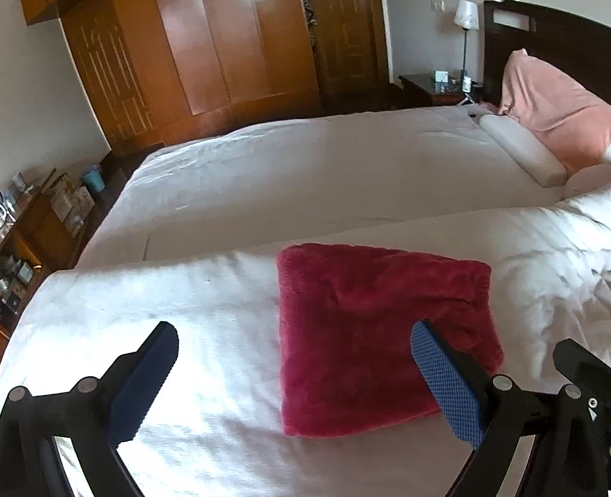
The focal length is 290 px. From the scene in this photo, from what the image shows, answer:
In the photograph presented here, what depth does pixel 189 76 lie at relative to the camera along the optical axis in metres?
2.42

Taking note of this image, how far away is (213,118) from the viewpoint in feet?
9.15

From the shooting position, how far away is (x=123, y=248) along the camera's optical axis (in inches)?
34.59

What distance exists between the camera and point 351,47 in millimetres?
2880

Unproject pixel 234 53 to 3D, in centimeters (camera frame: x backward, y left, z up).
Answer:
(-230.8, 67.7, 187.5)

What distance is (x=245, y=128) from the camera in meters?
1.46

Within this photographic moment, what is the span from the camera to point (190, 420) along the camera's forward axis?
36.9 centimetres

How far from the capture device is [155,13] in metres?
1.84

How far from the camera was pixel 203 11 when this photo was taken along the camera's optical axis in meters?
1.94

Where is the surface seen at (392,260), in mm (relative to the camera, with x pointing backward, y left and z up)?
(-396, -121, -17)

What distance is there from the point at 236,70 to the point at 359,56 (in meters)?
1.54

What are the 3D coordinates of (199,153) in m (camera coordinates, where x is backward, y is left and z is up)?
(-1.330, 0.525, 0.469)

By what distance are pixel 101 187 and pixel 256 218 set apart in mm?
2928

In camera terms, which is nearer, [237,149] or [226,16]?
[237,149]

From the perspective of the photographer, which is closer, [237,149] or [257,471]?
[257,471]

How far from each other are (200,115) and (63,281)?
2689 mm

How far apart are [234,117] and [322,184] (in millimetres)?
2311

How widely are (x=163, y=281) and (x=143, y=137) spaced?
11.245ft

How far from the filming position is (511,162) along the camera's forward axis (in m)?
0.94

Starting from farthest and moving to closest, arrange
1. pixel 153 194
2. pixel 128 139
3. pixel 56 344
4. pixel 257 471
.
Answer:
pixel 128 139 → pixel 153 194 → pixel 56 344 → pixel 257 471

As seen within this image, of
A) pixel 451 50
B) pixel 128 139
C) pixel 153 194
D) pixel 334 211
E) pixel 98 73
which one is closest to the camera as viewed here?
pixel 334 211

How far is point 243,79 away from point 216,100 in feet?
1.17

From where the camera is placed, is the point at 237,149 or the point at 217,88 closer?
the point at 237,149
